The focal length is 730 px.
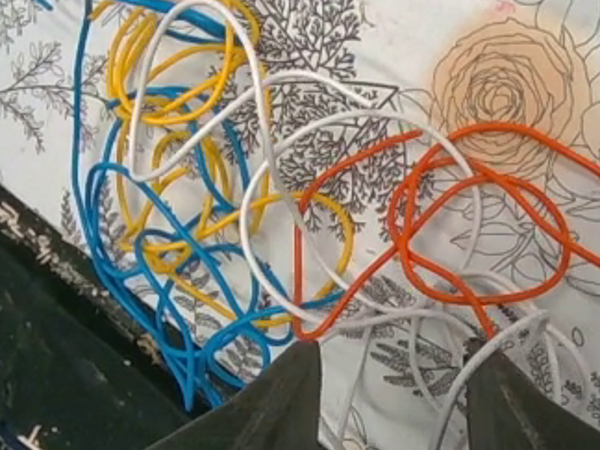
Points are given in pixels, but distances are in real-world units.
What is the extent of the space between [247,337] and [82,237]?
0.08 metres

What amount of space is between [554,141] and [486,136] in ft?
0.06

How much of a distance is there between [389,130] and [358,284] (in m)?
0.04

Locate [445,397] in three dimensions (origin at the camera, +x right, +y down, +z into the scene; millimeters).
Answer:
(38, 45, 185)

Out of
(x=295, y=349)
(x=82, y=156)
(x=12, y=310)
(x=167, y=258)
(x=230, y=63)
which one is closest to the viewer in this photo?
(x=295, y=349)

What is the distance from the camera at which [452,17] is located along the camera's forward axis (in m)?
0.18

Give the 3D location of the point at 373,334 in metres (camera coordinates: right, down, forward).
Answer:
(0.020, 0.030, 0.196)

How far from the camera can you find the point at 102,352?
10.51 inches

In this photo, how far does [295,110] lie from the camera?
0.21 m

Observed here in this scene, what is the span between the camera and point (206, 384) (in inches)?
9.27

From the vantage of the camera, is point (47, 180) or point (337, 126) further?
point (47, 180)

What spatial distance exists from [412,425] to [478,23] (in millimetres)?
105

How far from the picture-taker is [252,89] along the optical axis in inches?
8.14

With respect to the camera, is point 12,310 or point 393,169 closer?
point 393,169

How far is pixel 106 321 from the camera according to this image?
0.877ft

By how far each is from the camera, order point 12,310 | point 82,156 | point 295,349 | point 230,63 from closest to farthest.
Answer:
point 295,349
point 230,63
point 82,156
point 12,310

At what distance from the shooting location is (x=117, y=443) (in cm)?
26.2

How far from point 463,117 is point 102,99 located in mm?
128

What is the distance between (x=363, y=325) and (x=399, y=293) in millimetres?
14

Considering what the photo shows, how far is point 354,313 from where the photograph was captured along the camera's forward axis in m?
0.20

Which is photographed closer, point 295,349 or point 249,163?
point 295,349

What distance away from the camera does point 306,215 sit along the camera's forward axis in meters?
0.21

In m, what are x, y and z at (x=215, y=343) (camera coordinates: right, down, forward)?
(-0.023, 0.034, 0.209)
